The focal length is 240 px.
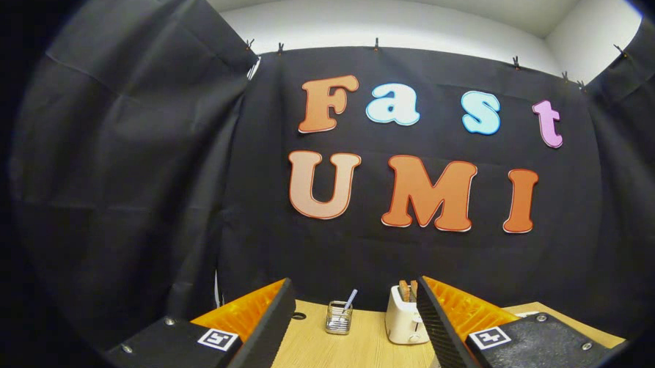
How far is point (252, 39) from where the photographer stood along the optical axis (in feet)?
3.992

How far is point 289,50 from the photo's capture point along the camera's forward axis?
1232 mm

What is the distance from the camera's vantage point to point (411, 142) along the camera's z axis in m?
0.864

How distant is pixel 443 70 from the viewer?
929 mm

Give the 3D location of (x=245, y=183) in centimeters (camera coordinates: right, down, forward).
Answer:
(-34.0, -0.1, 95.4)

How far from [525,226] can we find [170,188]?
1335 millimetres

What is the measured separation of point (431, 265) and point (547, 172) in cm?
70.5

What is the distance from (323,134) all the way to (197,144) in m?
0.512

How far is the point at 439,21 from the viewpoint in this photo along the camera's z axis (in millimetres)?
1286

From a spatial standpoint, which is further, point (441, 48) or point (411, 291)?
point (441, 48)

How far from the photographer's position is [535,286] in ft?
2.068

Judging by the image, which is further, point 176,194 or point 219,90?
point 219,90

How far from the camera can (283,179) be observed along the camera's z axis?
96.9 cm

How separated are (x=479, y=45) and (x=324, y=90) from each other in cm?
127.8

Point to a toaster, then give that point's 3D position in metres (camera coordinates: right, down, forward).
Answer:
(405, 325), at (0.175, 0.396, 0.466)

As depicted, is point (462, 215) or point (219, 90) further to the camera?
point (219, 90)

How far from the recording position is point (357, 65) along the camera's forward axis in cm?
104.0

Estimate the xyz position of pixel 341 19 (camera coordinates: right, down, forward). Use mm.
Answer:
(54, -1423, 1406)
